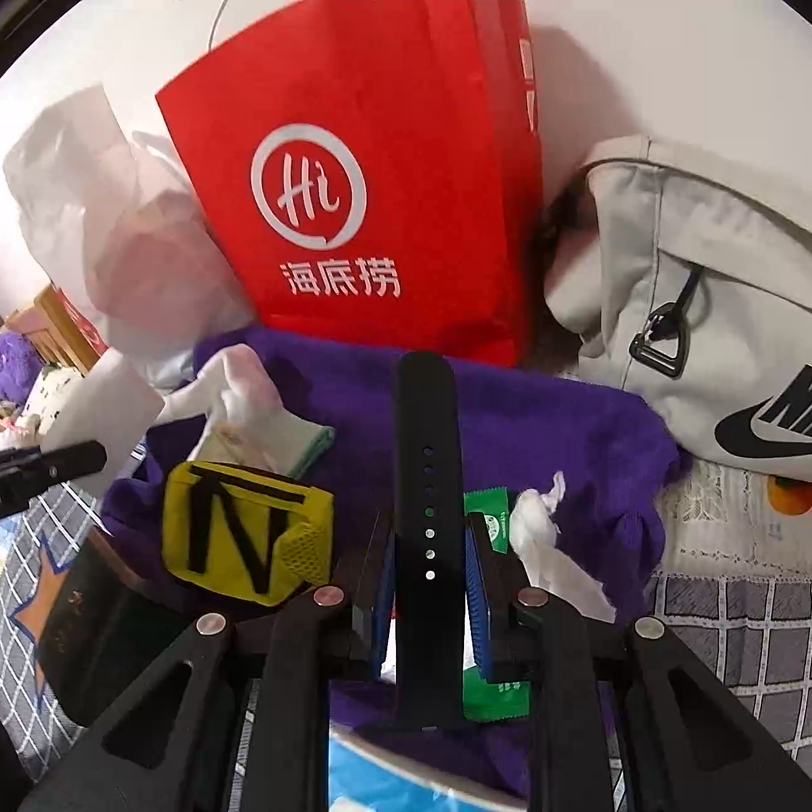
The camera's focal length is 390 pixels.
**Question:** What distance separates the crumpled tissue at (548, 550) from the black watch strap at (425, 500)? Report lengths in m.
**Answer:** Estimated: 0.093 m.

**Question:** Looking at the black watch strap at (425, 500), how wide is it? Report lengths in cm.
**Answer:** My estimate is 1.9 cm.

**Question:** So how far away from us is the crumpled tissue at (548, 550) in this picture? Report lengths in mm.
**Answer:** Somewhere near 171 mm.

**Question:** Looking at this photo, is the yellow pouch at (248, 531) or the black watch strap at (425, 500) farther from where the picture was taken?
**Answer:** That's the yellow pouch.

